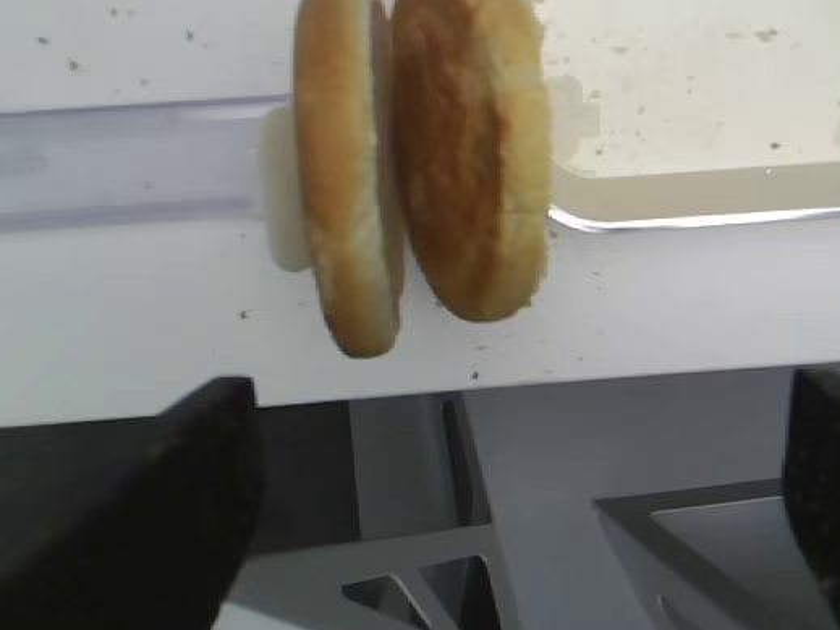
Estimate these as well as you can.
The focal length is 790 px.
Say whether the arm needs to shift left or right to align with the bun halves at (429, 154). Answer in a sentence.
With the gripper as reference, the bun halves at (429, 154) sit to the left.
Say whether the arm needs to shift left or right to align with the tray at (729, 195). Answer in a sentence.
With the gripper as reference, the tray at (729, 195) sits to the right.
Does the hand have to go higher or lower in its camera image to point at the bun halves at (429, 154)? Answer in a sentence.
In my own camera frame, to point at the bun halves at (429, 154) I have to go up.
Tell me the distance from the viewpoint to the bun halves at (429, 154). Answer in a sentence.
The distance between the camera and the bun halves at (429, 154) comes out to 0.20 metres.
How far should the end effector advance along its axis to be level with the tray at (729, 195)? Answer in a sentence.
Along where the gripper points, the separation between its tips and the tray at (729, 195) is 0.12 metres.
